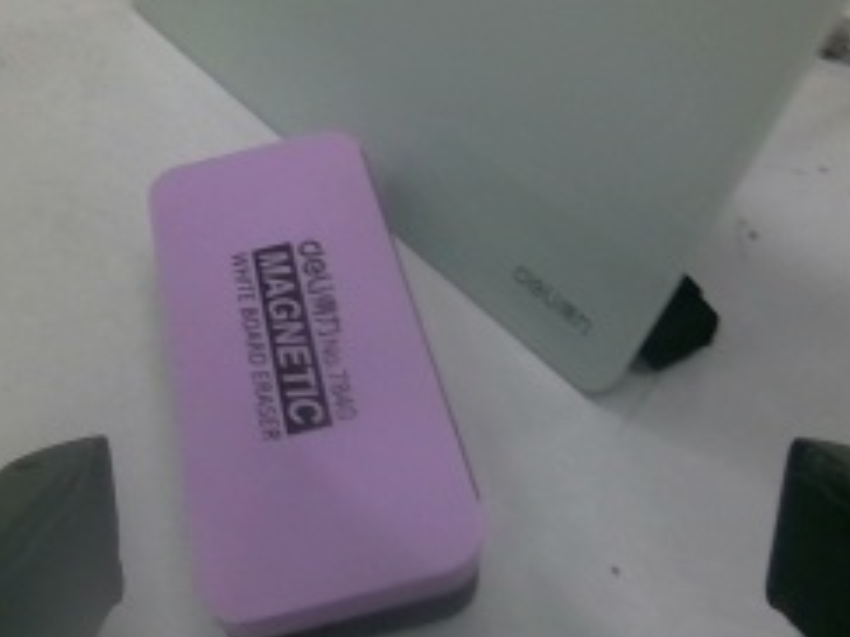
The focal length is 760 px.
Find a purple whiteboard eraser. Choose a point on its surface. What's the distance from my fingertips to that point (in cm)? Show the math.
Where the fingertips would meet: at (433, 463), depth ~ 11.2 cm
Purple whiteboard eraser: at (334, 516), depth ~ 12.9 cm
Ahead = object depth - fingertip depth = 12.9 - 11.2 = 1.7 cm
Right of the fingertips ~ -1.5 cm
Down from the fingertips ~ 1.0 cm
Straight-line distance = sqrt(ahead**2 + right**2 + down**2) = sqrt(1.7**2 + (-1.5)**2 + 1.0**2) = 2.5 cm
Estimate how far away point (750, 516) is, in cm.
15.1
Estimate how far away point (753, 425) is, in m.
0.16
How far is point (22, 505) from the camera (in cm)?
7.5
